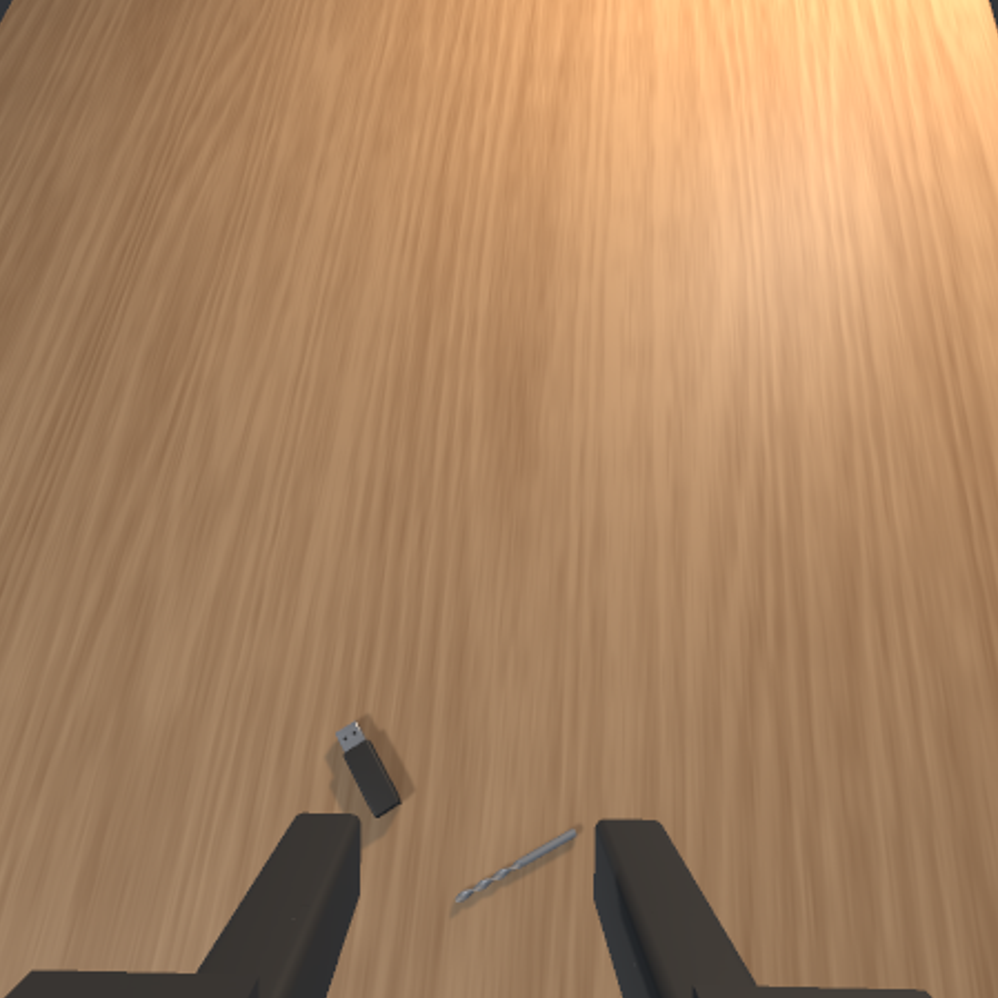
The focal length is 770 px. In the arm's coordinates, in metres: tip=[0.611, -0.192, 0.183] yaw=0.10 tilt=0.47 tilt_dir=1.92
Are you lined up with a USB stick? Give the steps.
USB stick: pixel (367, 770)
Going straight down, the gripper lands at: (546, 881)
Error right in the picture ≈ -0.088 m
Error up in the picture ≈ 0.049 m
Picture right, in the arm's axes = (cos(yaw), sin(yaw)) = (cos(0.10), sin(0.10)) = (0.995, 0.100)
Picture up, in the arm's axes = (-sin(yaw), cos(yaw)) = (-0.100, 0.995)
Move = error right · picture right + error up · picture up = -0.088 · (0.995, 0.100) + 0.049 · (-0.100, 0.995) = (-0.092, 0.040) m
Goal = tip + move = (0.611, -0.192) + (-0.092, 0.040) = (0.519, -0.152) m
Distance to move = √((-0.092)² + 0.040²) = 0.100 m
Lined up (within 0.02 m)? 0.100 ≥ 0.02, so no
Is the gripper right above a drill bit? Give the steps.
Drill bit: pixel (519, 863)
Going straight down, the gripper lands at: (546, 881)
Error right in the picture ≈ -0.012 m
Error up in the picture ≈ 0.007 m
Picture right, in the arm's axes = (cos(yaw), sin(yaw)) = (cos(0.10), sin(0.10)) = (0.995, 0.100)
Picture up, in the arm's axes = (-sin(yaw), cos(yaw)) = (-0.100, 0.995)
Move = error right · picture right + error up · picture up = -0.012 · (0.995, 0.100) + 0.007 · (-0.100, 0.995) = (-0.013, 0.006) m
Goal = tip + move = (0.611, -0.192) + (-0.013, 0.006) = (0.598, -0.186) m
Distance to move = √((-0.013)² + 0.006²) = 0.014 m
Lined up (within 0.02 m)? 0.014 < 0.02, so yes
